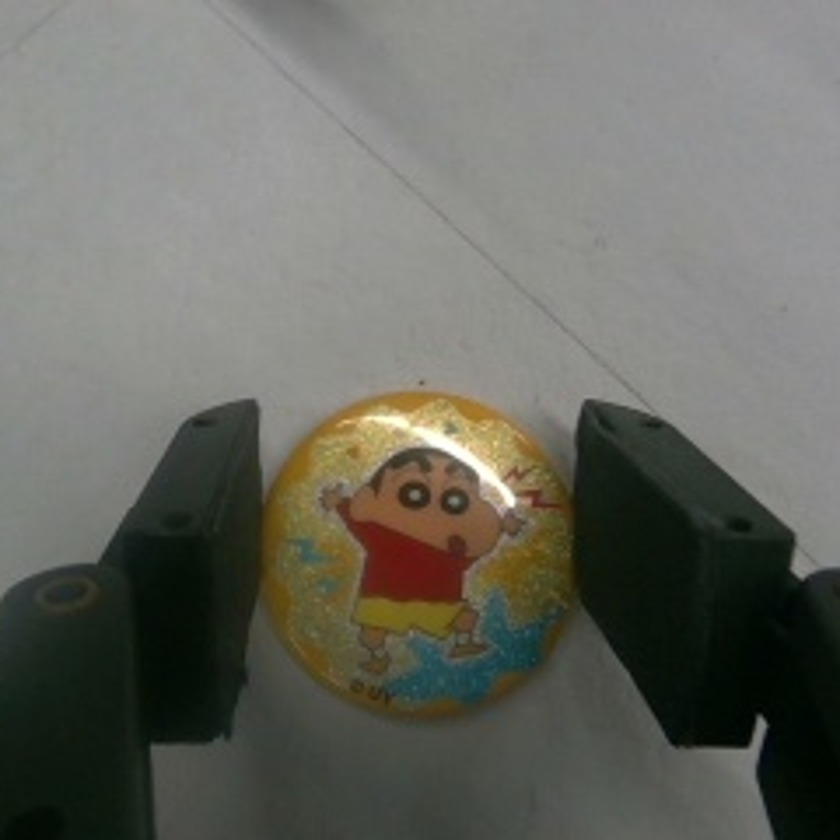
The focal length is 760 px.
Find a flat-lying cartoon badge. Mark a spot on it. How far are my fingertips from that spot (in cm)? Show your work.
Where the fingertips would meet: at (412, 463), depth ≈ 11.2 cm
Flat-lying cartoon badge: at (418, 579), depth ≈ 8.5 cm
Forward = object depth − fingertip depth = 8.5 − 11.2 = -2.7 cm
Right of the fingertips ≈ -0.1 cm
Down from the fingertips ≈ 1.1 cm
Straight-line distance = √(forward² + right² + down²) = √((-2.7)² + (-0.1)² + 1.1²) = 2.9 cm
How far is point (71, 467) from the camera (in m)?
0.113
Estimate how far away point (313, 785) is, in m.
0.104
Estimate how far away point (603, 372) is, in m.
0.114
